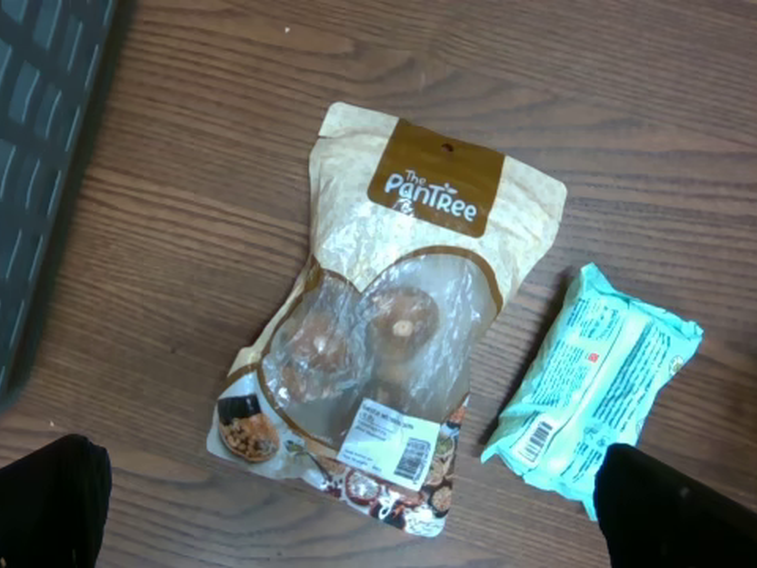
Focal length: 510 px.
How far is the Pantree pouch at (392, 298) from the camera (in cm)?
29.6
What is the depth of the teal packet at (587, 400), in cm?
29.0
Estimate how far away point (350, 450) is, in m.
0.278
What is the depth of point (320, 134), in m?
0.318
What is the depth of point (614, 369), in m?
0.284
